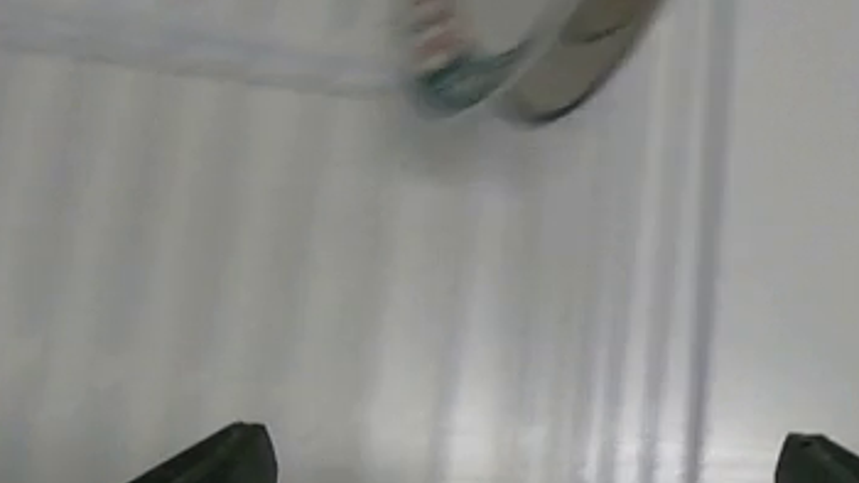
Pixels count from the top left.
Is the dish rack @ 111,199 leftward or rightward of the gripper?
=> Easy: left.
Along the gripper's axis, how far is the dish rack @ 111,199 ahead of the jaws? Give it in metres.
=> About 0.196 metres.
